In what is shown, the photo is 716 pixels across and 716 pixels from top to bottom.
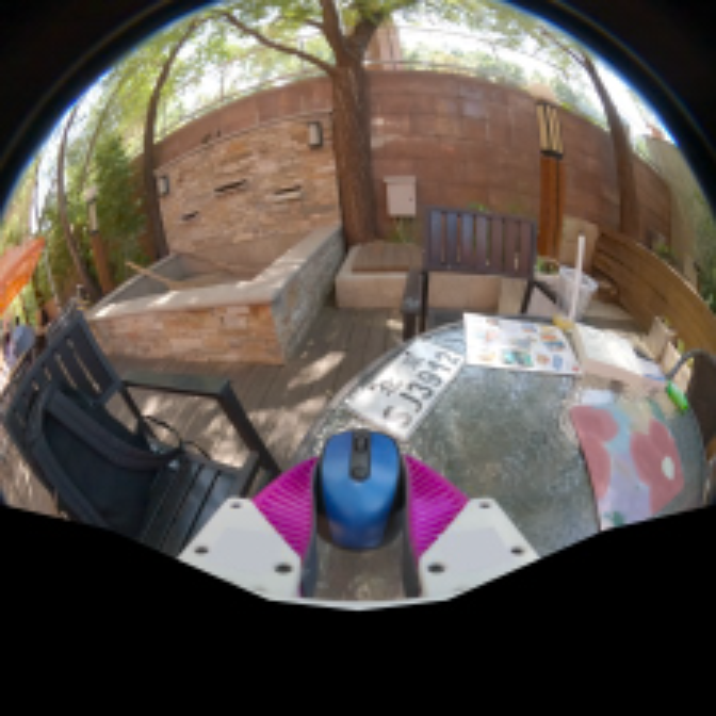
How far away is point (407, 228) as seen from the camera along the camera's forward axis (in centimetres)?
284.5

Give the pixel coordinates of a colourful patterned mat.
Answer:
(640, 458)

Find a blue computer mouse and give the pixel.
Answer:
[356,487]

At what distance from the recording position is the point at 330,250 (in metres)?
2.393

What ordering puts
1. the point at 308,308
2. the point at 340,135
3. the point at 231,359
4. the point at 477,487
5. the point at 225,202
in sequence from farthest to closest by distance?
the point at 225,202, the point at 340,135, the point at 308,308, the point at 231,359, the point at 477,487

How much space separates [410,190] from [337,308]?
158.4 cm

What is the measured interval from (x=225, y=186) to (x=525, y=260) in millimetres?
3262

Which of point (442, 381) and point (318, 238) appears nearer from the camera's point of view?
point (442, 381)

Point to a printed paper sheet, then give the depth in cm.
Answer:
(407,385), 35.8 cm

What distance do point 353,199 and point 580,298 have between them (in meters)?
2.653

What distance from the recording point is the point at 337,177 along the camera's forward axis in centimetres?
248.9

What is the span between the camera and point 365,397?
13.62 inches

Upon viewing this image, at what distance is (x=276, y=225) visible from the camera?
9.402 feet

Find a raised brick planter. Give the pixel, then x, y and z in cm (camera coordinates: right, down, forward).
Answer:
(209, 305), at (-85.8, -29.9, 142.9)

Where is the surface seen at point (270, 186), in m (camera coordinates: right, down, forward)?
(-0.991, -1.907, 2.599)

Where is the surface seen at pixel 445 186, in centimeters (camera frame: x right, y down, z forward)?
(96.4, -187.8, 256.2)

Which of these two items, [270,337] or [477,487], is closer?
[477,487]

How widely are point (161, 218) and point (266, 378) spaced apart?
338.4 cm

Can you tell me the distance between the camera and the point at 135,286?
2434mm

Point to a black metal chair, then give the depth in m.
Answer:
(180, 385), 0.535 m

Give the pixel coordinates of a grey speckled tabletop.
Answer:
(513, 433)

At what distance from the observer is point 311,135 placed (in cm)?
211.4

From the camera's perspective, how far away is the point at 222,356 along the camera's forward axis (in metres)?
1.662
